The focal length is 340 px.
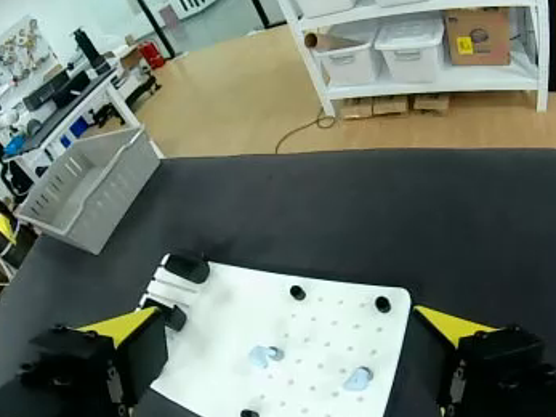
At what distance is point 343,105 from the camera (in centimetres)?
183.9

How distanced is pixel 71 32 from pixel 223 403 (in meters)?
5.355

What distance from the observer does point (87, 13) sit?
12.843 ft

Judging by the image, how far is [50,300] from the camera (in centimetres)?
48.6

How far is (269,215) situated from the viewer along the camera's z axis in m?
0.398

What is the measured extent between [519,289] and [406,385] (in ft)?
0.397

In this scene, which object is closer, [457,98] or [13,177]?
[457,98]

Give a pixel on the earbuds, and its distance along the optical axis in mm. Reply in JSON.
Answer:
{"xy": [261, 356], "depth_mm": 253}

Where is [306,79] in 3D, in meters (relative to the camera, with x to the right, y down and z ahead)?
(0.196, -0.905, 2.258)

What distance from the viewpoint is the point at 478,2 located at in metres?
0.982

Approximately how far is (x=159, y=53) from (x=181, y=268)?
458.7 cm

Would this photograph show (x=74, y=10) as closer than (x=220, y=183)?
No

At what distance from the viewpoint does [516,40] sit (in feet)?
4.480

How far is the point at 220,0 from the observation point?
10.992 feet

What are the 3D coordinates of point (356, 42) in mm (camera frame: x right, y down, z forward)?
(377, -811, 1487)

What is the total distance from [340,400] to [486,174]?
0.855 ft

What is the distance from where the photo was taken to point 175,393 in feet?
0.935

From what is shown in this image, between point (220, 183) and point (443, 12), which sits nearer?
point (220, 183)
